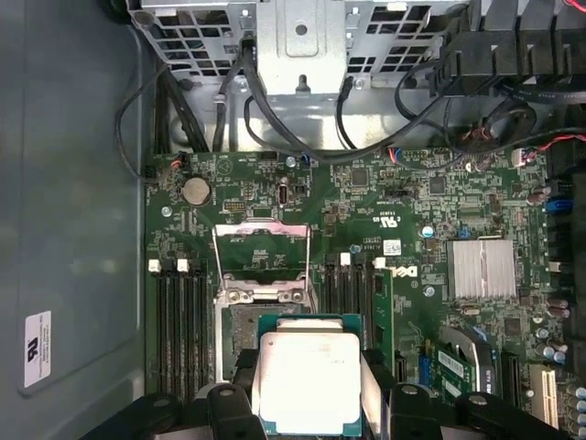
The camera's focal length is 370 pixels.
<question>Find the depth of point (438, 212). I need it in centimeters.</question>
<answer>It's 27.2 centimeters away.</answer>
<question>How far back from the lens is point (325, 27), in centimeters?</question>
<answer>I'd say 19.7 centimeters.</answer>
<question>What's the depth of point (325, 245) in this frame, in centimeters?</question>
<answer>It's 27.1 centimeters away.</answer>
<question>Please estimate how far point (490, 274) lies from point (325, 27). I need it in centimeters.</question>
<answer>Approximately 19.9 centimeters.</answer>
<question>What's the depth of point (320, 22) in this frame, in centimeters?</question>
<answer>It's about 19.7 centimeters away.</answer>
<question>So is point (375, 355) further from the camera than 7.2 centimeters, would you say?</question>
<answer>Yes.</answer>
